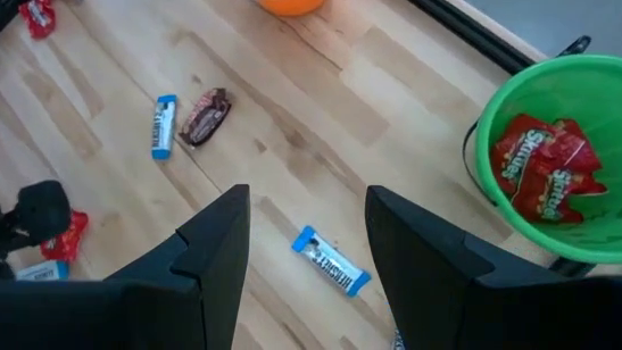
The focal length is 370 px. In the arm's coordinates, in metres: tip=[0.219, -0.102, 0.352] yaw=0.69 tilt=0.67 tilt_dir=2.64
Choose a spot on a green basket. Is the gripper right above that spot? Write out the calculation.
Green basket: pixel (586, 88)
Where the gripper would land: (375, 231)
Gap right in the image ≈ 0.199 m
Gap up in the image ≈ 0.123 m
Image right, in the arm's axes = (cos(yaw), sin(yaw)) = (cos(0.69), sin(0.69)) = (0.771, 0.637)
Image up, in the arm's axes = (-sin(yaw), cos(yaw)) = (-0.637, 0.771)
Move = gap right × image right + gap up × image up = 0.199 × (0.771, 0.637) + 0.123 × (-0.637, 0.771) = (0.075, 0.222) m
New position = tip + move = (0.219, -0.102) + (0.075, 0.222) = (0.294, 0.120) m
Length of the move = √(0.075² + 0.222²) = 0.234 m
Lined up (within 0.02 m)? 0.234 ≥ 0.02, so no
